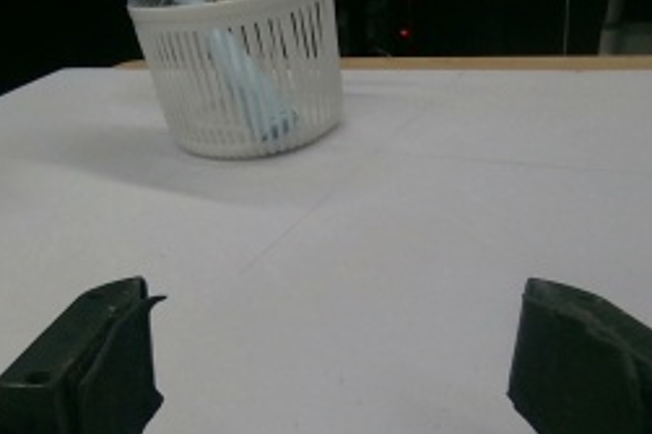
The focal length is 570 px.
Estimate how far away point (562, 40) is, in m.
1.478
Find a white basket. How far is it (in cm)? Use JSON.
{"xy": [240, 50], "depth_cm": 31.7}
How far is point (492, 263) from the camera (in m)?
0.231
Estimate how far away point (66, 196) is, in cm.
37.0
